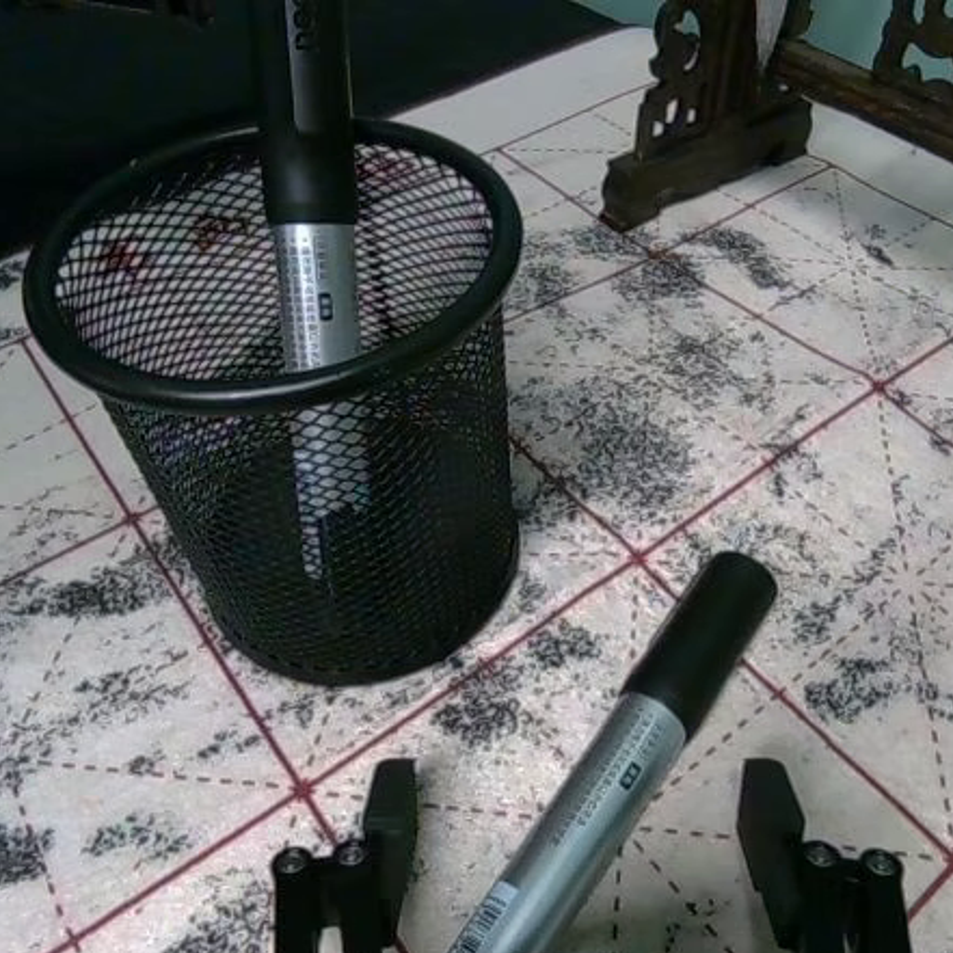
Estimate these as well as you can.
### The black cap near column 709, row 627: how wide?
1.9cm

